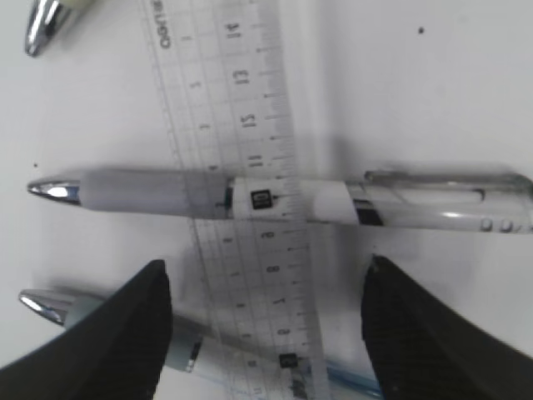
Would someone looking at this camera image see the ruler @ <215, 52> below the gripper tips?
no
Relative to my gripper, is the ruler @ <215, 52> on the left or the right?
left
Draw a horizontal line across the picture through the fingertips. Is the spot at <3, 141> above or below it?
above
